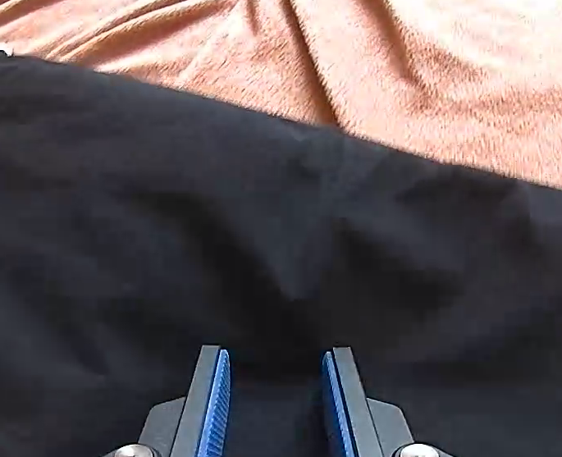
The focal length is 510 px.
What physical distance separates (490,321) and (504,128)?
6.4 centimetres

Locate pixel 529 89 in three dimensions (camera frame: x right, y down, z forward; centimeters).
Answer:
(8.3, -4.7, 15.5)

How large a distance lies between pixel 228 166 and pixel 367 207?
0.129ft

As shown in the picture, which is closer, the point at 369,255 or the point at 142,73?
the point at 369,255

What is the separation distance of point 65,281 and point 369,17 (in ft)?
0.442

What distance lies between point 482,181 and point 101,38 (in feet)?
0.488

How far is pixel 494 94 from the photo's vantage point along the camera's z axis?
0.155 m

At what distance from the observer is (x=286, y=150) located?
14.3cm

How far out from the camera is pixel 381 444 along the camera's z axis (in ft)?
0.266

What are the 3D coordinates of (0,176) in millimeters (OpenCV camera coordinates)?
(-89, -17, 148)

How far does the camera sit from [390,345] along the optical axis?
0.126 meters

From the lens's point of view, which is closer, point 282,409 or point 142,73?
point 282,409

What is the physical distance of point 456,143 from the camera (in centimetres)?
15.0

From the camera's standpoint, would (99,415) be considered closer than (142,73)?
Yes

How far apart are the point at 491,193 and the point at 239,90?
88 mm

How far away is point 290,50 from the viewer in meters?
0.173

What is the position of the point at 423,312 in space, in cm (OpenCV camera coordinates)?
(3.6, 2.1, 12.7)

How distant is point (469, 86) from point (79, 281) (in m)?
0.134

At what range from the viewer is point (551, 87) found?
0.507ft

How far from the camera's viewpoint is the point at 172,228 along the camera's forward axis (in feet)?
0.450

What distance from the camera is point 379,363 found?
0.409 feet
